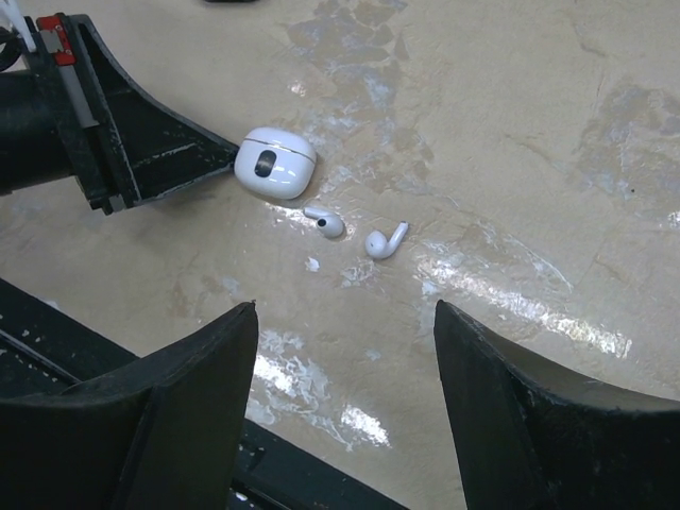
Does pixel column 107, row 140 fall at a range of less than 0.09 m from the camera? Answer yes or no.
No
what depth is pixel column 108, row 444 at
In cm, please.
6 cm
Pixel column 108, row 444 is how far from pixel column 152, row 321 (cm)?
26 cm
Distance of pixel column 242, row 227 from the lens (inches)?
12 in
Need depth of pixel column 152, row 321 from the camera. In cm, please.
29 cm
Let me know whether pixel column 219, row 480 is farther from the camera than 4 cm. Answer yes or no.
Yes
